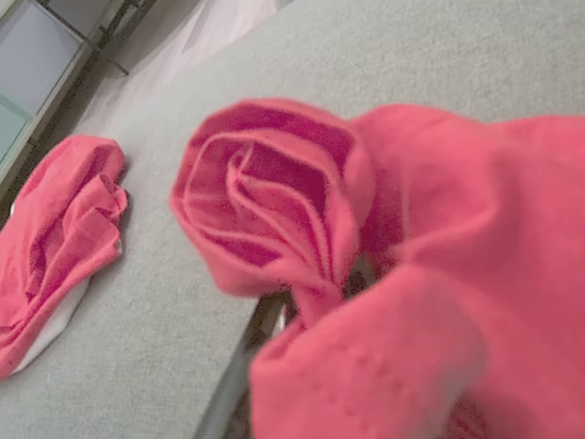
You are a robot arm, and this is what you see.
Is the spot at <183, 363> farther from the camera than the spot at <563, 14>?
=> Yes
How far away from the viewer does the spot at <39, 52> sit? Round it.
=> 2.36 m
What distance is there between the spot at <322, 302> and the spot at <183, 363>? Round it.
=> 0.17 m
